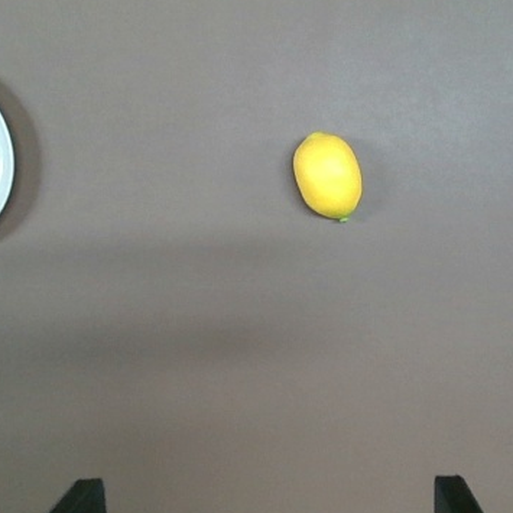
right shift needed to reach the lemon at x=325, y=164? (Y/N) Y
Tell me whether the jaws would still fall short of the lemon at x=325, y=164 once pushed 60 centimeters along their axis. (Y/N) N
